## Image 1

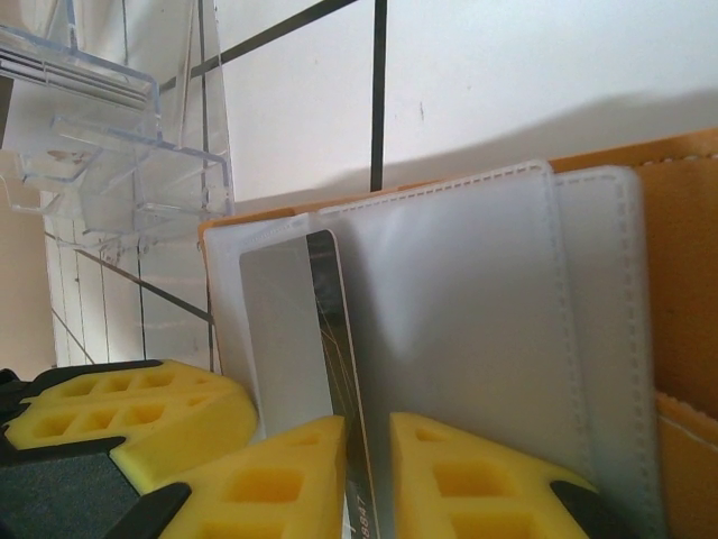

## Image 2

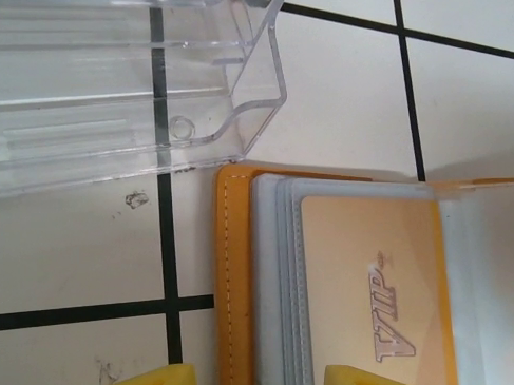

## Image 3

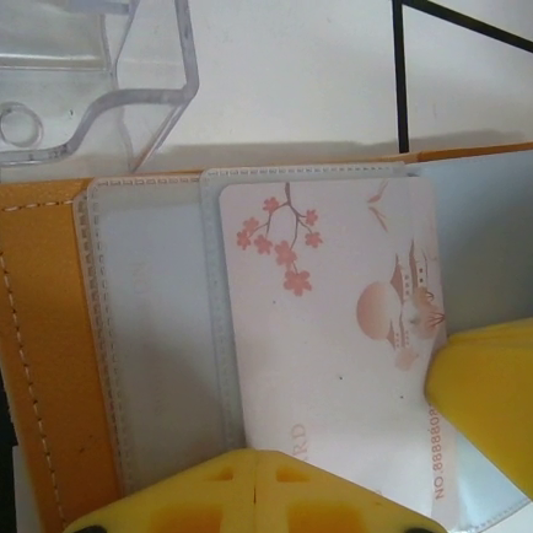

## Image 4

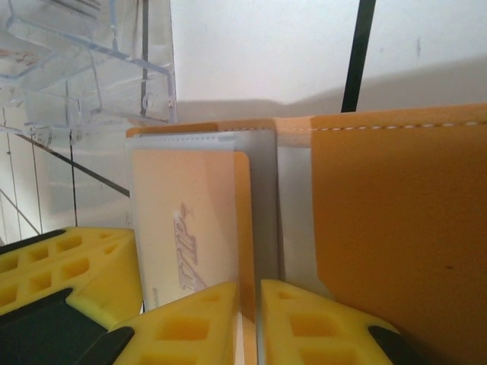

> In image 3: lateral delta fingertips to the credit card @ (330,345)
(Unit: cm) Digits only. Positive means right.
1.6
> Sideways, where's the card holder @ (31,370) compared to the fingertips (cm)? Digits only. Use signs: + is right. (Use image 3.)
-3.4
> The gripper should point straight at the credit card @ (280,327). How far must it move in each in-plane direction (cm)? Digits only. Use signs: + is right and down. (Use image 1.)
[-2.3, -0.8]
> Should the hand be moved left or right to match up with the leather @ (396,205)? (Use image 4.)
right
